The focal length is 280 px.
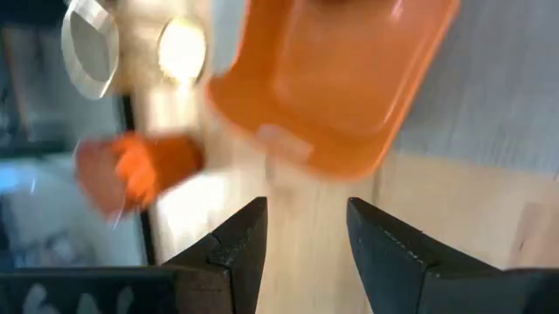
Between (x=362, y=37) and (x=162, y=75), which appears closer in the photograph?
(x=362, y=37)

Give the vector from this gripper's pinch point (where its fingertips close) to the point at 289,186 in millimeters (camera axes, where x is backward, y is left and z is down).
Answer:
(-185, 2, 9)

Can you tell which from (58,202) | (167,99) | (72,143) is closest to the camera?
(167,99)

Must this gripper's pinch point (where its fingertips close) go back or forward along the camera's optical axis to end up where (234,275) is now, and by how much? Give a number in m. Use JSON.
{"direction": "back", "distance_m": 0.050}

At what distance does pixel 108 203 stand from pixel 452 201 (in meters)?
0.321

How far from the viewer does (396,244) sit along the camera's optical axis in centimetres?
6.9

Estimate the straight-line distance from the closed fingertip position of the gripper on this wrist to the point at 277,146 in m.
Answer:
0.093

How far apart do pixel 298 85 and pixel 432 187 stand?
141 millimetres

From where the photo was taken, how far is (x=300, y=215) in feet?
0.976

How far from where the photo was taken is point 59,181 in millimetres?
2600

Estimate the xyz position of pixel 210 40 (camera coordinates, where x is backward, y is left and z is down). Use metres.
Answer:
(-0.302, 0.076, -0.128)

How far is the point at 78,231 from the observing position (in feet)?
8.742

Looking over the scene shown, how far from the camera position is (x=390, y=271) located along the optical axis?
0.072m

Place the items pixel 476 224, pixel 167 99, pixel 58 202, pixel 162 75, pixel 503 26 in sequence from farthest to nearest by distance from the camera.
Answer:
pixel 58 202 → pixel 167 99 → pixel 162 75 → pixel 476 224 → pixel 503 26

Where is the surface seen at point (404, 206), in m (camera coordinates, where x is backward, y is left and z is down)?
(-0.237, -0.103, 0.039)

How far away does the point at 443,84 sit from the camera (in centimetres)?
20.0

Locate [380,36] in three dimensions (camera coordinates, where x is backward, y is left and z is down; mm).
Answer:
(-213, -74, -94)

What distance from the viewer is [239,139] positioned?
12.38 inches

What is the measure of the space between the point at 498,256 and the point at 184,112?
34.2 cm

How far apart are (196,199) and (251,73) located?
8.21 inches

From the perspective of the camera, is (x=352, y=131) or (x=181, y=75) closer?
(x=352, y=131)

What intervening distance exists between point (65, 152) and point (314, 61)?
2.857 metres

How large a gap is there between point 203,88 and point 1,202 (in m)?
4.160

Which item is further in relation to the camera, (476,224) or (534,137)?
(476,224)

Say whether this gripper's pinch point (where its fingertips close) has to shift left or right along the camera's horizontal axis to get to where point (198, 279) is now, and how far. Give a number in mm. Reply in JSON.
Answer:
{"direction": "left", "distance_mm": 22}

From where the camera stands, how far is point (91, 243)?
2.549m

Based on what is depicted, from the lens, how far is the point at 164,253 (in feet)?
1.514
